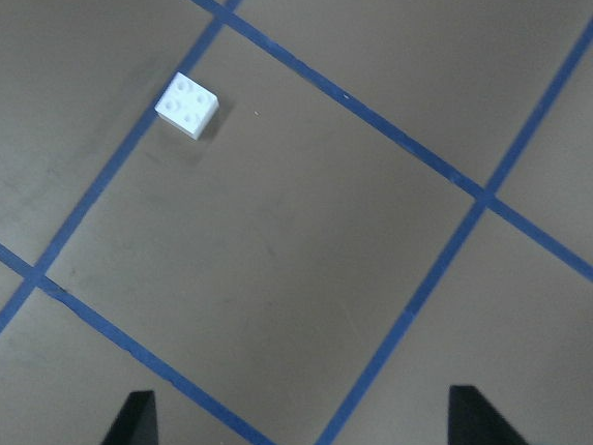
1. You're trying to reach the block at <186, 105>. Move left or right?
For the block at <186, 105>, it's left.
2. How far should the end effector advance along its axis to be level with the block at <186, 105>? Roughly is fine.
19 centimetres.
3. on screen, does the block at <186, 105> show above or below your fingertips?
In the photo, the block at <186, 105> is above the fingertips.
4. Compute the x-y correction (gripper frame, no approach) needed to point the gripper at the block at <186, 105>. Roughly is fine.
It's 7 centimetres to the left and 13 centimetres up in the gripper's frame.
